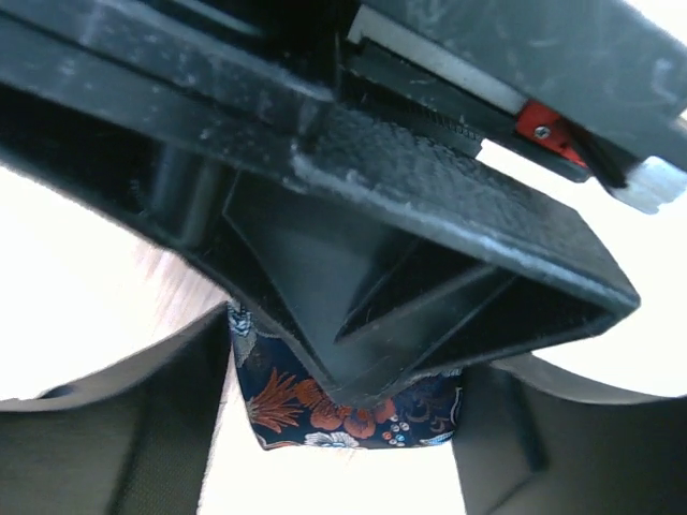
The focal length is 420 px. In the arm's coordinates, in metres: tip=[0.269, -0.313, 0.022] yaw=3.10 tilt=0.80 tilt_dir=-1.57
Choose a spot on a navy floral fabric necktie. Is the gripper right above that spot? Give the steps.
Navy floral fabric necktie: at (290, 408)
Going straight down, the gripper lands at: (335, 311)
Error right in the image: about -0.010 m
Error up in the image: about -0.020 m
Image right, in the arm's axes = (cos(yaw), sin(yaw)) = (cos(3.10), sin(3.10)) = (-0.999, 0.042)
Image up, in the arm's axes = (-sin(yaw), cos(yaw)) = (-0.042, -0.999)
Move = error right * image right + error up * image up = -0.010 * (-0.999, 0.042) + (-0.020) * (-0.042, -0.999) = (0.011, 0.020) m
New position = tip + move = (0.269, -0.313) + (0.011, 0.020) = (0.280, -0.293) m
Distance to move = sqrt(0.011^2 + 0.020^2) = 0.023 m
Lined up (within 0.02 m)? 0.023 >= 0.02, so no
